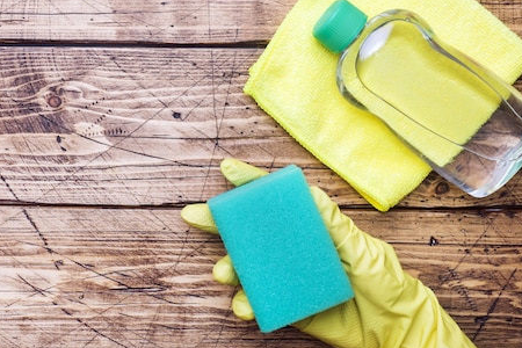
Q1. distance from the teal sponge at column 281, row 248 to the folded cleaning cloth at column 313, row 66?
A1. 12.7 centimetres.

Q2. does the camera sit more than 80 centimetres from the teal sponge at column 281, row 248
Return a boolean.
A2. False

Q3. depth of the spot at column 509, row 164
A3. 62.5 centimetres.

Q4. What is the depth value of the folded cleaning cloth at column 313, row 66?
A4. 62.3 centimetres.

Q5. What's the length of the vector from the spot at column 509, row 193 to the green bottle cap at column 339, row 26?
A5. 17.2 centimetres.

Q6. Compute the depth of the green bottle cap in camera coordinates.
A6. 60.0 centimetres.

Q7. Find the depth of the spot at column 324, row 23.
A7. 60.1 centimetres.

Q8. For the log: distance between the spot at column 248, row 253 and the spot at column 324, row 23?
A8. 16.0 centimetres.

